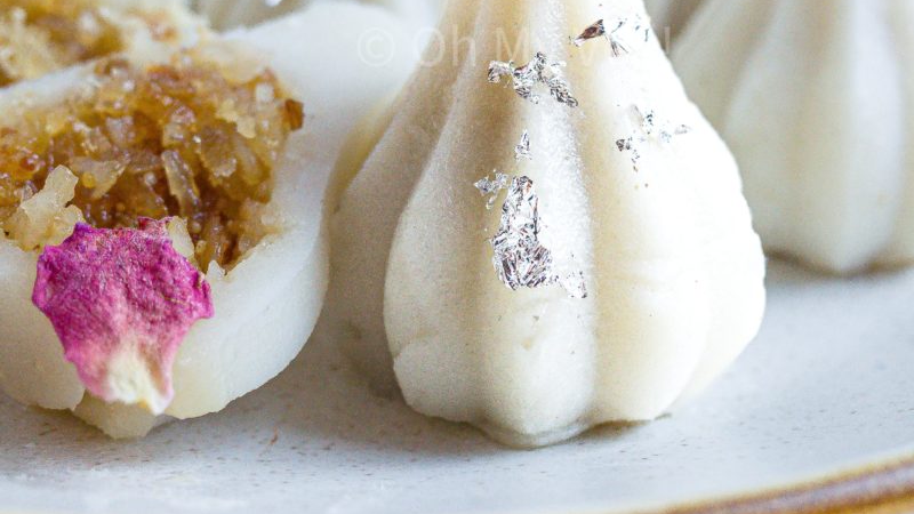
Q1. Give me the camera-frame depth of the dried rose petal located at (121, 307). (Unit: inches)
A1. 8.4 inches

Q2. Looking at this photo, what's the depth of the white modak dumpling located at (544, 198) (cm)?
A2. 22.1 centimeters

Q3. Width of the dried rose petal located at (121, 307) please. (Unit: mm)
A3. 18 millimeters

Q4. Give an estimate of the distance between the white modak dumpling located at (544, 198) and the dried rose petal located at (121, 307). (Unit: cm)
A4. 3.9 centimeters

